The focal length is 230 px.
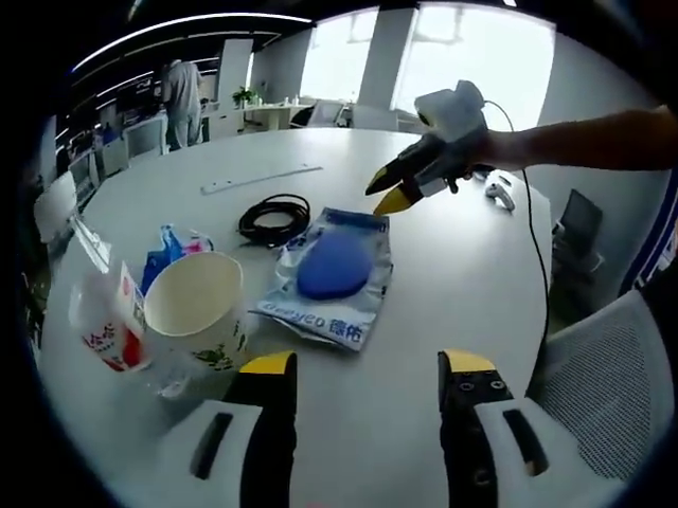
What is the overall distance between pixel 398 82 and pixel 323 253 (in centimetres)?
295.4

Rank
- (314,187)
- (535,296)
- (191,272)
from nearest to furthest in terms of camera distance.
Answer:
(191,272) → (535,296) → (314,187)

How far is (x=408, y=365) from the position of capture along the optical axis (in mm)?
182

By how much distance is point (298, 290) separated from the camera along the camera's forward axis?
21.8 cm

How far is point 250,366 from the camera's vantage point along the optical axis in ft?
0.295

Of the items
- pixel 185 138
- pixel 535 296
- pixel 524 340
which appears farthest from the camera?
pixel 185 138

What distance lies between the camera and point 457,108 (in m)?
0.184

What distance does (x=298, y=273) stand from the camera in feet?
0.763

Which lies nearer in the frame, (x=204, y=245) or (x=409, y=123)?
(x=204, y=245)

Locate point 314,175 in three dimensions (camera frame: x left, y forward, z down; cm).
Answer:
(10.5, 47.3, -19.2)

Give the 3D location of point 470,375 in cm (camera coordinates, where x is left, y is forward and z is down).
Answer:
(-4.9, 8.2, 5.1)

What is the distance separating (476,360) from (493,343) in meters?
0.157

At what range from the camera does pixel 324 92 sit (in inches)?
118.77

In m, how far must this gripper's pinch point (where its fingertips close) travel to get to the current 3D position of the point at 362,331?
0.065

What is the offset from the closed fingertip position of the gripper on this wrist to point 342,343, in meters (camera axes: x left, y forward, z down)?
(0.012, 0.046, 0.016)

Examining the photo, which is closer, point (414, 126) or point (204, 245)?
point (204, 245)

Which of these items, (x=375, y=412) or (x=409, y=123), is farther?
(x=409, y=123)

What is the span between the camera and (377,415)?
0.144m

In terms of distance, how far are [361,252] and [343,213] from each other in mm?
80

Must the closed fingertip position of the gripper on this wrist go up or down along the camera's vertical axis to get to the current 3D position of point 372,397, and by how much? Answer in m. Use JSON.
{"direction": "down", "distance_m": 0.059}

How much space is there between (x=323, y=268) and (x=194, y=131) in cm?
260.9

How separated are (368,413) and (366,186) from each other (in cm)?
42.0

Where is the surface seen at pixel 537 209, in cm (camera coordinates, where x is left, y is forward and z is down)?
(-79.6, 76.1, -23.1)

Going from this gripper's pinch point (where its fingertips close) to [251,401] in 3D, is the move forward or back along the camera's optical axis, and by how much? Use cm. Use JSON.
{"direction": "back", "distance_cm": 5.8}

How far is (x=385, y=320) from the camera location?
217 millimetres

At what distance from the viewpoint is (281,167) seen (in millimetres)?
487
